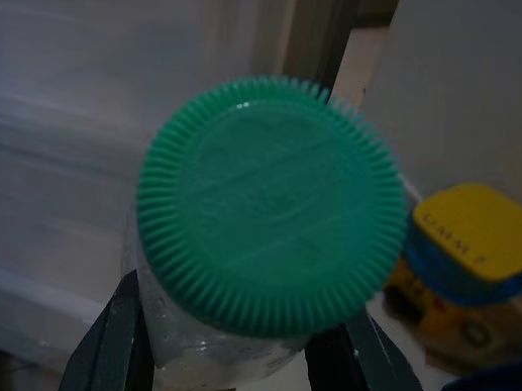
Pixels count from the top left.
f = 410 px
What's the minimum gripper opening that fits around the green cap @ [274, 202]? 4 cm.
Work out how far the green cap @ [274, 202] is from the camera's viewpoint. 6 cm.
